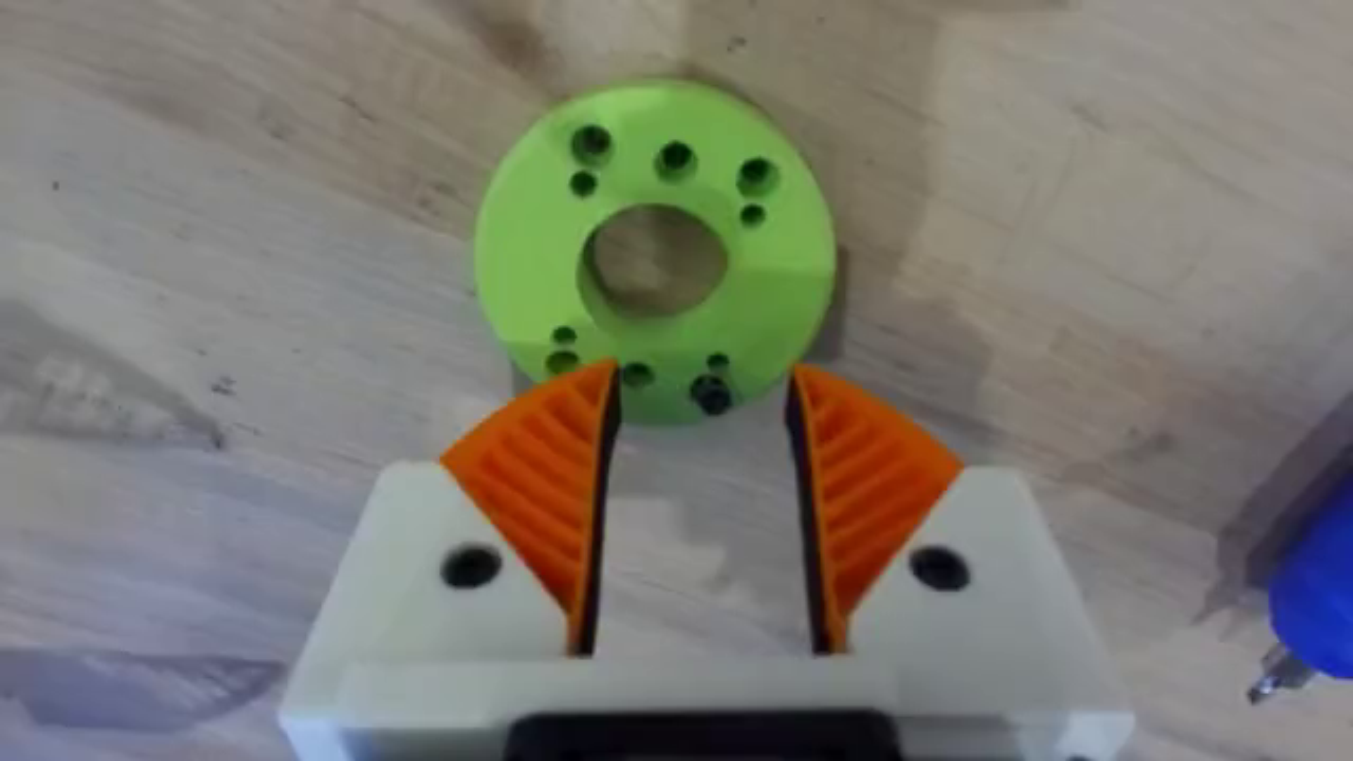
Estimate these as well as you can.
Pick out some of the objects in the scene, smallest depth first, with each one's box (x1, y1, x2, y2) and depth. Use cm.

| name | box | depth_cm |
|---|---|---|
| green round disc | [476, 80, 835, 423] | 17.5 |
| black screw | [689, 374, 734, 416] | 20.7 |

